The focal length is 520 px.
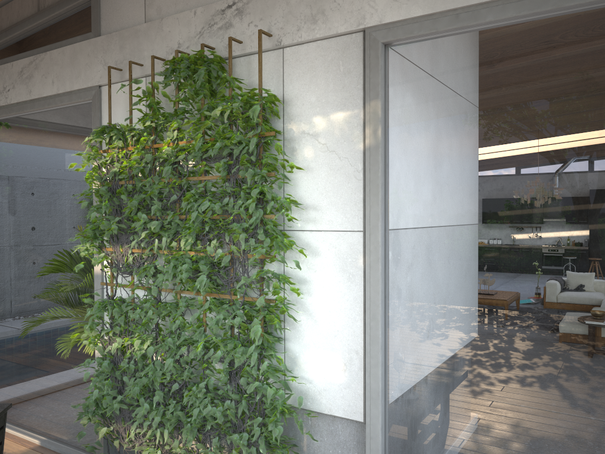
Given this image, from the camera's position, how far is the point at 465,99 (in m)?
2.30

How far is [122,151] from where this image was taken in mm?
3232

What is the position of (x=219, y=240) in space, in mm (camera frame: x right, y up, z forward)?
(-453, -76, 2859)

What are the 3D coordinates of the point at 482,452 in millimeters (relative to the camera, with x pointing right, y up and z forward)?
(786, -985, 2289)

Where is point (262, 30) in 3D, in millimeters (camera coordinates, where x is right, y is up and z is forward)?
(-208, 1012, 2698)

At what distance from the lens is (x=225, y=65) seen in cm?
299

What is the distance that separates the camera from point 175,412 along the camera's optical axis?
2.98 metres

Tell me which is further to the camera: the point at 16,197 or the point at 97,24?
the point at 16,197

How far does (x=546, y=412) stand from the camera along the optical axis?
2.15 metres

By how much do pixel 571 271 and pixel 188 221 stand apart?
189 cm

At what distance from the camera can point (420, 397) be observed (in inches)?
95.9

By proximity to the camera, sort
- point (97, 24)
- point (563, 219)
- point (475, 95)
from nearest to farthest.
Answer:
1. point (563, 219)
2. point (475, 95)
3. point (97, 24)

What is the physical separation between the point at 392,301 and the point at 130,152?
72.5 inches

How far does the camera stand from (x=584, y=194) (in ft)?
6.75

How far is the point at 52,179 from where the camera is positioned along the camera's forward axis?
3949 mm

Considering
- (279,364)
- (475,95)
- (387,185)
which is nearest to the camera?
(475,95)

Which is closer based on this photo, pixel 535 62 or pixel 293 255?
pixel 535 62

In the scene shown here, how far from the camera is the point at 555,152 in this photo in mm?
2109

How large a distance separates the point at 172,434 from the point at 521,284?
2161 millimetres

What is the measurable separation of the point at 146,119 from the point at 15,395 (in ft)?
9.09

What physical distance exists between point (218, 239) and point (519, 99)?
5.65 ft

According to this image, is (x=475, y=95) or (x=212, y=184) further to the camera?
(x=212, y=184)

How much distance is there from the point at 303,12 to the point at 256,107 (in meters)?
0.56
